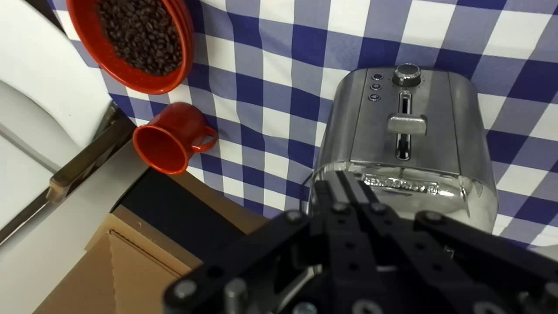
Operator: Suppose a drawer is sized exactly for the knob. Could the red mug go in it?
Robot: no
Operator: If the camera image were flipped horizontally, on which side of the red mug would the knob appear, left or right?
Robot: left
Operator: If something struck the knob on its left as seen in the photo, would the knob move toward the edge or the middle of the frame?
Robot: the edge
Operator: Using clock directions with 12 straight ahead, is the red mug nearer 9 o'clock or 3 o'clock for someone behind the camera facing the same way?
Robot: 9 o'clock
